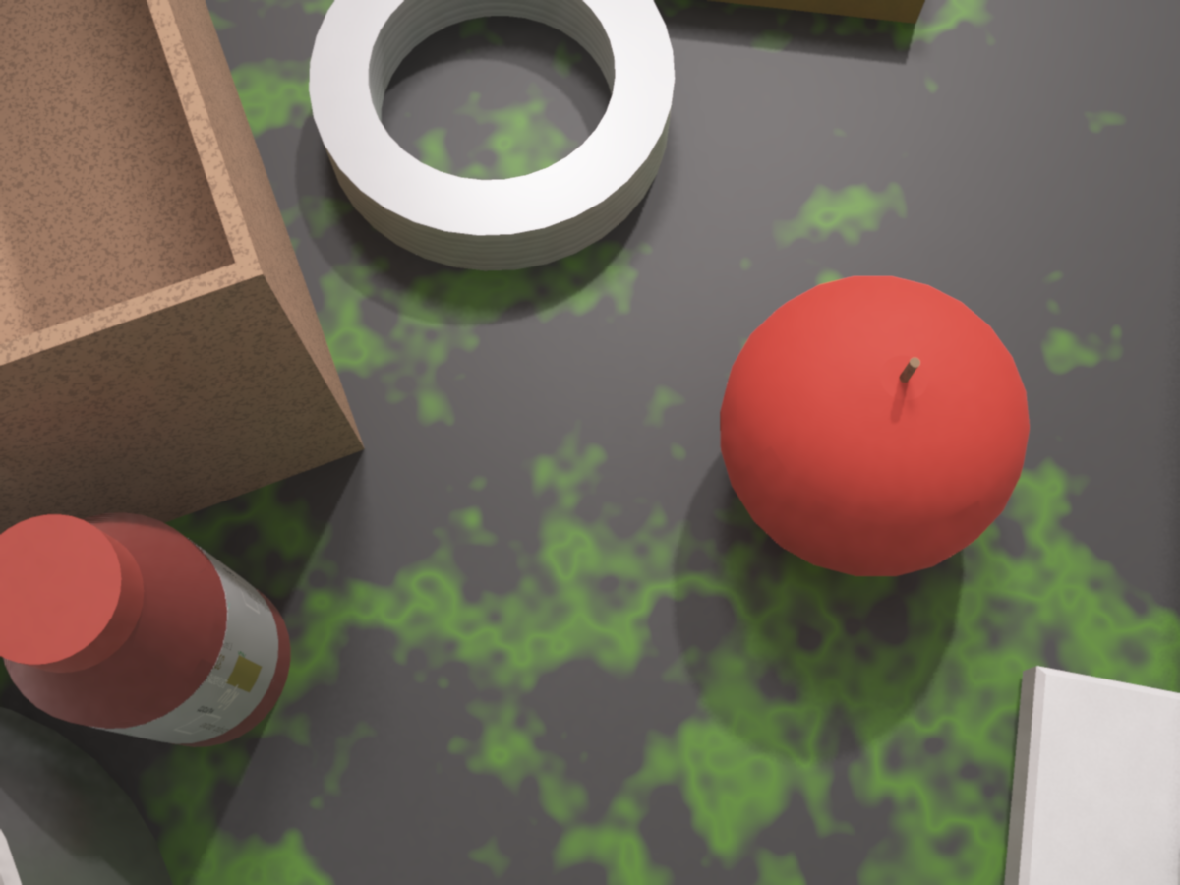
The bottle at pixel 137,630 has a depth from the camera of 255 mm.
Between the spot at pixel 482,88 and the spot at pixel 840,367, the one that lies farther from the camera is the spot at pixel 482,88.
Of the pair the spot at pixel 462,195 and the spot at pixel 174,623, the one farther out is the spot at pixel 462,195.
